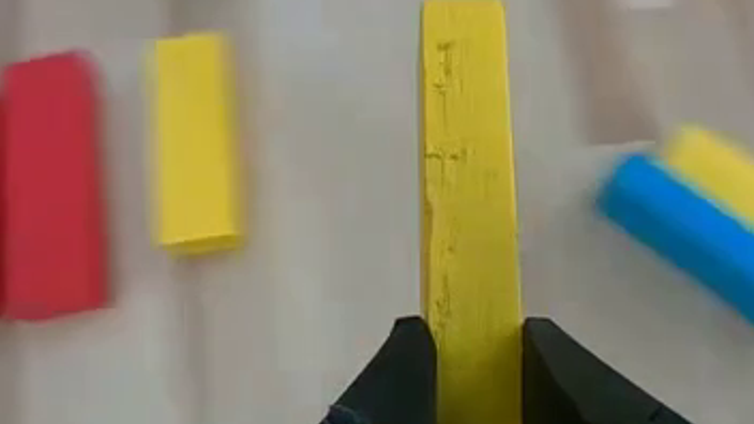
For someone facing the camera, would it be right to tell them the yellow block near (470,245) is on their left compared to the red block near (54,202)?
Answer:
Yes
A horizontal scan of the image sees the yellow block near (470,245) before the red block near (54,202). At which edge, left or right, does the scan finish?
Answer:
Left
